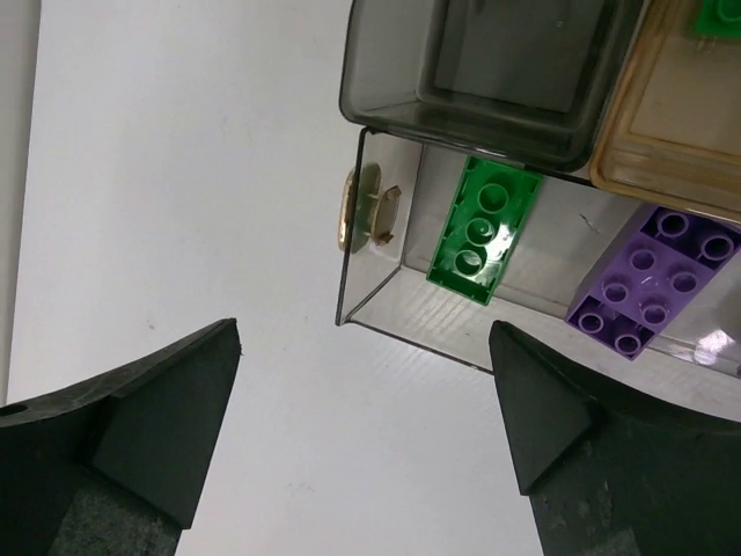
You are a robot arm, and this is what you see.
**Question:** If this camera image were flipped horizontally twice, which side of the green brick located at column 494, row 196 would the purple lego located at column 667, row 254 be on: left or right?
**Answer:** right

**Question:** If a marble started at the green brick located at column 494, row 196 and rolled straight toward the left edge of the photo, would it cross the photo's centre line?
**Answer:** yes

